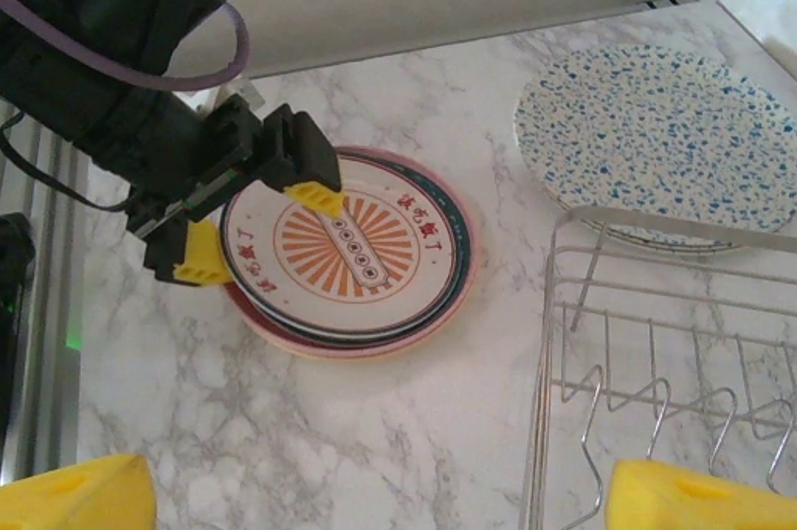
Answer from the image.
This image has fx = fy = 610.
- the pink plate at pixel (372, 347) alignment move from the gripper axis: Left: 0.6 cm; down: 16.1 cm.
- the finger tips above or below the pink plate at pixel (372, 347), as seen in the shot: Below.
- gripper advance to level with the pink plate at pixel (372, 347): 28.3 cm.
